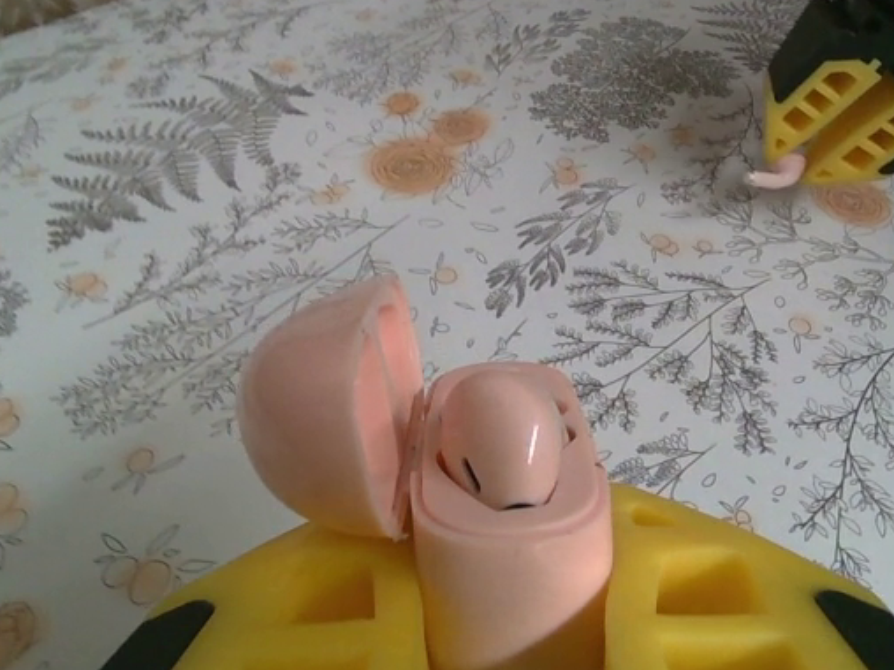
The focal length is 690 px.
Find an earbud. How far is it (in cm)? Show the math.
Pixel: (500, 426)
Opposite edges: (503, 371), (503, 509)
Size in pixels = 509 - 371 = 138 px
Physical size ≈ 1.3 cm
Depth = focal length * physical size / size in pixels = 690 * 1.3 / 138 = 6.5 cm
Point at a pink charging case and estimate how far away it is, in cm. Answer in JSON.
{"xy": [340, 422], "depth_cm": 6.1}
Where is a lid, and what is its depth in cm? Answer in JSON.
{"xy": [331, 384], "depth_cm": 6.3}
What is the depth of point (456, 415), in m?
0.069
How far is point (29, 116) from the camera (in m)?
0.361
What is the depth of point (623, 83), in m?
0.408
